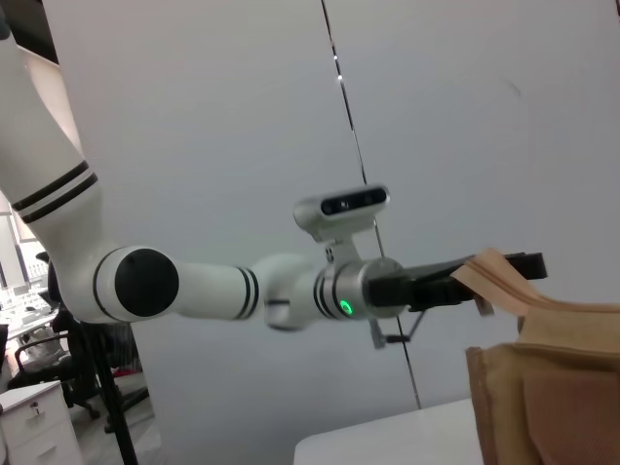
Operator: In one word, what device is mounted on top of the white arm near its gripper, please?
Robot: Camera
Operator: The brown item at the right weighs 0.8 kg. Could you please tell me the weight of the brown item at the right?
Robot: The brown item at the right weighs 0.8 kg.
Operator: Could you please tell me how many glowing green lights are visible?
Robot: There is one glowing green light.
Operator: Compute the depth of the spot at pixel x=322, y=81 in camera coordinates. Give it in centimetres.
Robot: 86.3
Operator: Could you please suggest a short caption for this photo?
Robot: Robotics workspace scene
